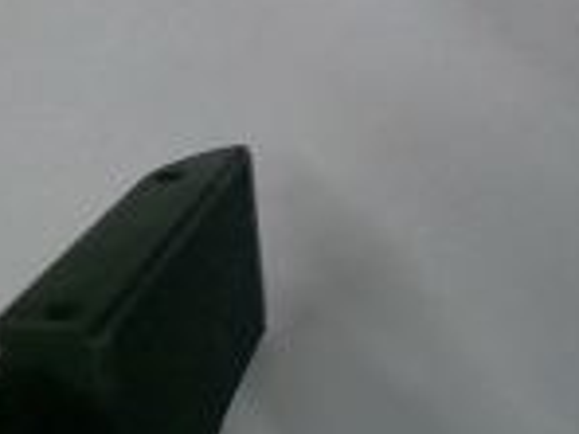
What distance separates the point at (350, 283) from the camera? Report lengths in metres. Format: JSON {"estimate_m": 0.111}
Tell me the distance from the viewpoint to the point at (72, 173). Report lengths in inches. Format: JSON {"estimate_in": 5.0}
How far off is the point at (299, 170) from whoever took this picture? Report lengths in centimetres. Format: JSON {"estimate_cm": 11.8}
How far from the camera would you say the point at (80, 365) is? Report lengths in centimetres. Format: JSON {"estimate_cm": 6.7}
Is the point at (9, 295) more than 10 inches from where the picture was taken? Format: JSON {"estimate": false}
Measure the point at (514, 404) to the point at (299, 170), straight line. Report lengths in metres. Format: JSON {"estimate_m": 0.042}
